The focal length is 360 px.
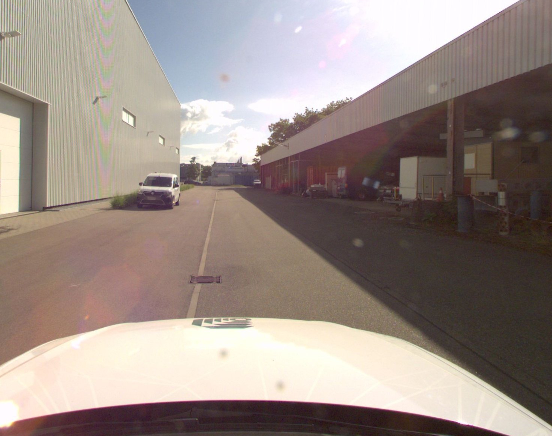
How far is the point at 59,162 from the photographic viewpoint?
574 inches

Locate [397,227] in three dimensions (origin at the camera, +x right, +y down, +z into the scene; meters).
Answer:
(3.45, 0.21, 11.59)

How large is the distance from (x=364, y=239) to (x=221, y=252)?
3561mm

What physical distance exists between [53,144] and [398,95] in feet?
47.2

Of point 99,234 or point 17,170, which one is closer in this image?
point 99,234

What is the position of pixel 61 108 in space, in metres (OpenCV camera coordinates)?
(-9.59, -4.79, 14.52)

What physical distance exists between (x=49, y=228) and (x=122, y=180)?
16.5 metres

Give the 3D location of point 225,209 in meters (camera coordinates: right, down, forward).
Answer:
(-2.72, -0.45, 18.64)

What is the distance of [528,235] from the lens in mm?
10141

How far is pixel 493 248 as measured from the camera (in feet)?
27.5

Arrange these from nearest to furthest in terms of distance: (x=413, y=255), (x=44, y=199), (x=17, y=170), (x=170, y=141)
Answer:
1. (x=413, y=255)
2. (x=17, y=170)
3. (x=44, y=199)
4. (x=170, y=141)

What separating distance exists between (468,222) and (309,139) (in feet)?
65.3

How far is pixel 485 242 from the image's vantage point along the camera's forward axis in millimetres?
9109

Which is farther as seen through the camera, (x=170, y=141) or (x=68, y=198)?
(x=170, y=141)

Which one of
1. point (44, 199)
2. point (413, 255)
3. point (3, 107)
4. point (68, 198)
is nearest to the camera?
point (413, 255)

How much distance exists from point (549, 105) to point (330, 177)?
13.7 meters

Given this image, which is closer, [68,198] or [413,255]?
[413,255]

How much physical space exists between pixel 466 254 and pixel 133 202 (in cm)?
1565

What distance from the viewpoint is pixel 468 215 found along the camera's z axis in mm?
10588

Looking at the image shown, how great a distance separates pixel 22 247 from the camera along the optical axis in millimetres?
6841

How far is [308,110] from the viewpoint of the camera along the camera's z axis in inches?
2953

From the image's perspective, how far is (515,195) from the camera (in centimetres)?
1123

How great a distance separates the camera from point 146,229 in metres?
10.5
